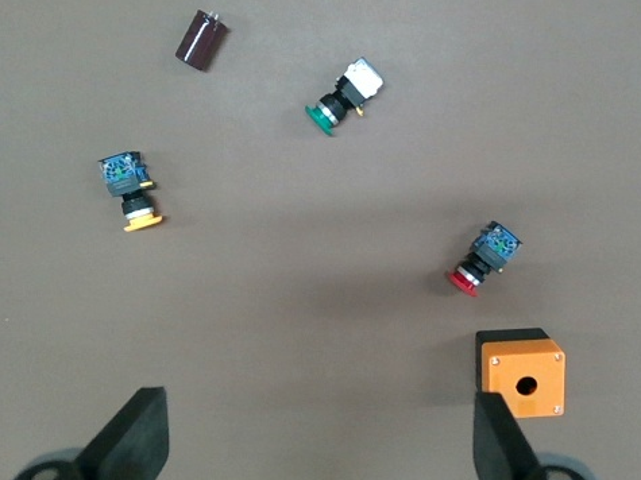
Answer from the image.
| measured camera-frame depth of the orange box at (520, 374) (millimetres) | 527 |
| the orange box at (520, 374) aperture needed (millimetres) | 84 |
